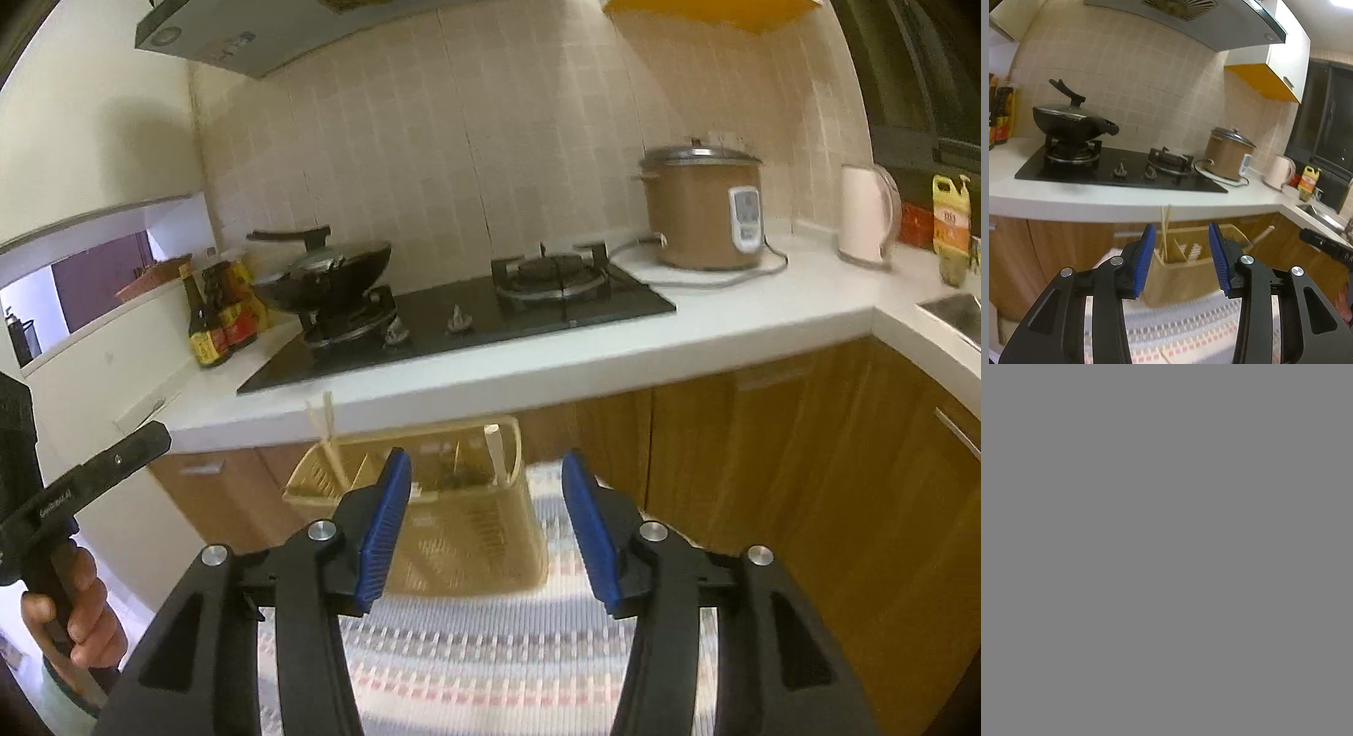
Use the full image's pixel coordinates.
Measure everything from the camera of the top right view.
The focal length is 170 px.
Prompt: Next: depth of the brown rice cooker at 1227,156 minus depth of the tan plastic utensil basket at 1183,277. A rough figure will do.
Response: Around 595 mm

Prompt: Quick sanity check: the sink at 1320,215 more than 400 mm out from the camera? Reply YES or NO.
Response: YES

Prompt: Camera-wise, the lidded wok at 1070,120 or the spot at pixel 1176,116, which is closer?
Response: The lidded wok at 1070,120

Prompt: Is the white kettle at 1278,174 nearer to the camera than the white counter at 1098,201, or the other way round?
Response: The white counter

Prompt: What distance separates the sink at 1320,215 from the tan plastic utensil basket at 1183,277? A rough figure will do.
Response: Around 1126 mm

Prompt: Which one's nearer, the striped mat at 1183,328 or the spot at pixel 1139,97?
Response: The striped mat at 1183,328

Prompt: Check: the spot at pixel 1319,124 nearer than 600 mm to camera? Reply YES or NO.
Response: NO

